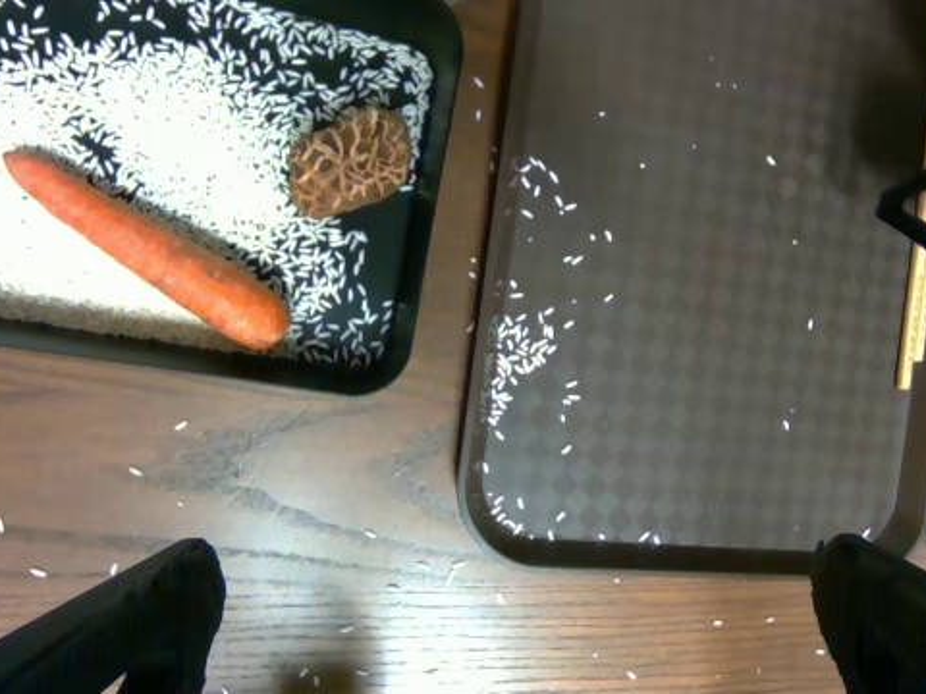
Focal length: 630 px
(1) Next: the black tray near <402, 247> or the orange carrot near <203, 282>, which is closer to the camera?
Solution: the orange carrot
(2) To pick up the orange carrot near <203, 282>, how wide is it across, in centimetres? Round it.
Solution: approximately 2 centimetres
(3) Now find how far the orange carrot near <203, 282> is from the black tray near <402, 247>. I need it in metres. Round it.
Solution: approximately 0.09 metres
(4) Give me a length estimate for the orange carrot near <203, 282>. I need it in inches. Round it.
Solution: approximately 6 inches
